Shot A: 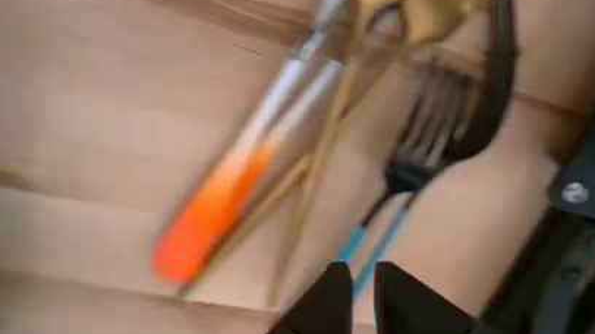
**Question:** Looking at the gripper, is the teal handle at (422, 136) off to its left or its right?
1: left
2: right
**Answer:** 2

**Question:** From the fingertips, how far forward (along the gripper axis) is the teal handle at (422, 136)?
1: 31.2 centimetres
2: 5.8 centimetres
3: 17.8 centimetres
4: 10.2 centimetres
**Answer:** 4

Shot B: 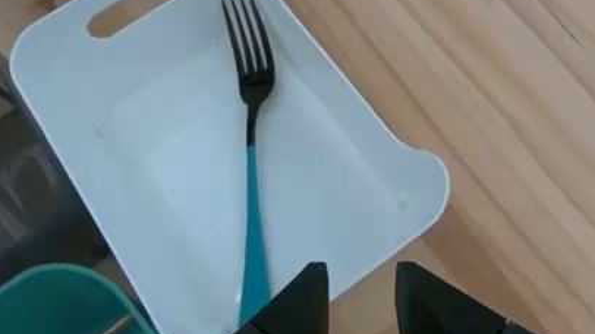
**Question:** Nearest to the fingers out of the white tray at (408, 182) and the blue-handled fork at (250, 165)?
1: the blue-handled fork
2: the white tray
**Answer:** 2

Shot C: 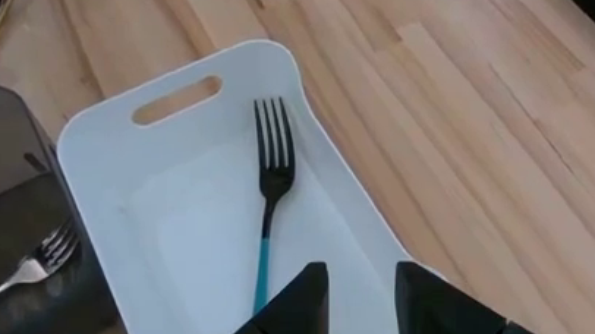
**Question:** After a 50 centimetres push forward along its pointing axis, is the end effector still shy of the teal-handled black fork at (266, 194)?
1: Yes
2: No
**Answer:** 2

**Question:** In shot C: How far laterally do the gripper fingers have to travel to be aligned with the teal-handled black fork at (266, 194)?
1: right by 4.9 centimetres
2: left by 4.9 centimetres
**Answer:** 2

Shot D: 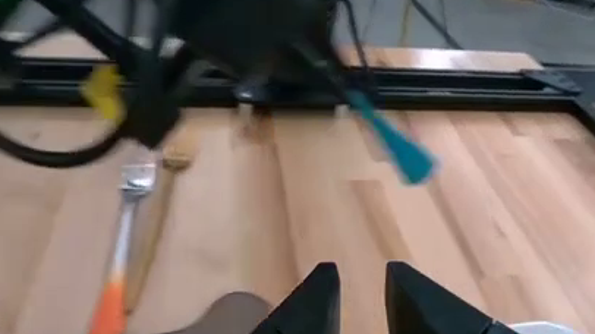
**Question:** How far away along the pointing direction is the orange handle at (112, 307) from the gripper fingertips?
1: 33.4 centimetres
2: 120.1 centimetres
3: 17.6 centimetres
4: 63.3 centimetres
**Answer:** 3

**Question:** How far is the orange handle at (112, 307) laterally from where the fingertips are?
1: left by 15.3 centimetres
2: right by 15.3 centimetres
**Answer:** 1

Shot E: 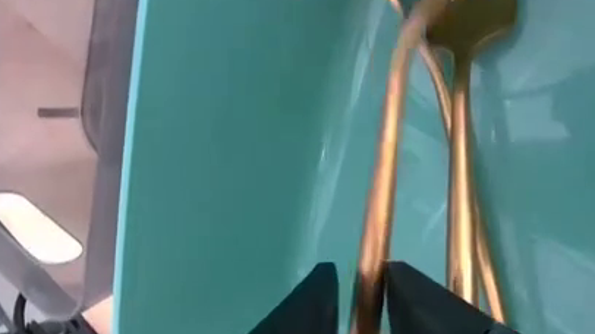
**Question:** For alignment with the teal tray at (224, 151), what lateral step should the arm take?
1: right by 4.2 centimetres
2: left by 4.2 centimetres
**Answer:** 2

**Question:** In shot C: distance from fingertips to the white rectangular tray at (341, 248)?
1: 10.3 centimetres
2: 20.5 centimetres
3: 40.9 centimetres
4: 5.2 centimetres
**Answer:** 2

